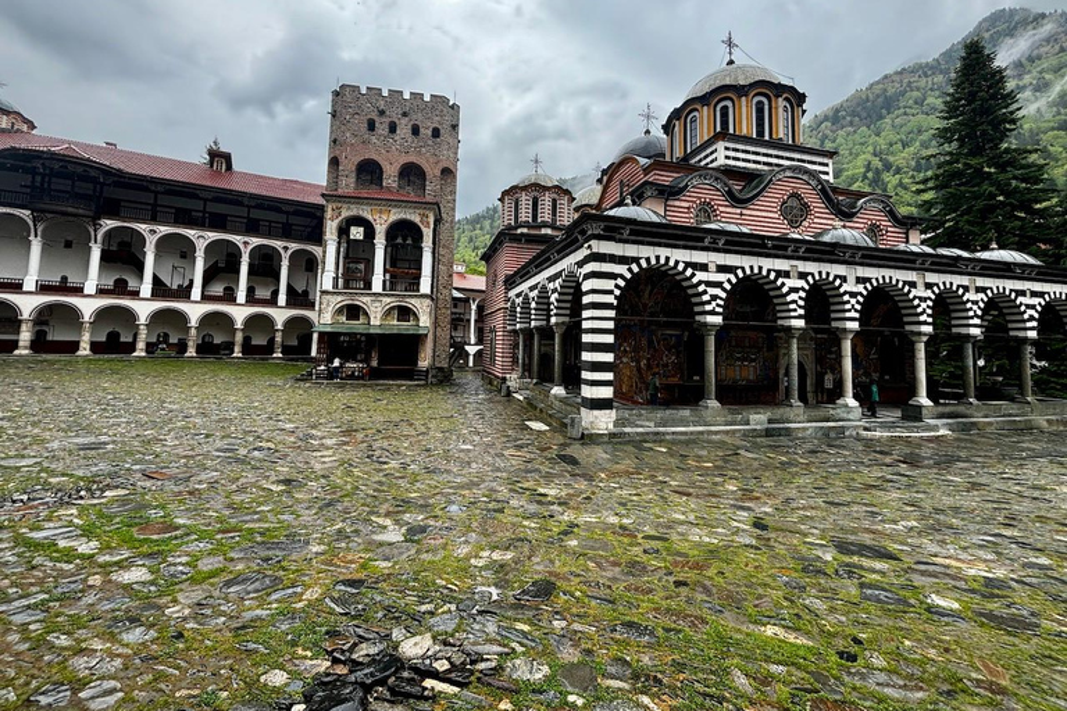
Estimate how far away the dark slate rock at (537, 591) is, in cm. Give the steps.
Endpoints: (516, 592), (555, 591)
True size ≈ 29.4 cm
Apparent size = √((555 − 516)² + (592 − 591)²) = 39 px
Focal length ≈ 450 px
Depth = focal length × true size / apparent size = 450 × 29.4 / 39 = 339.2 cm
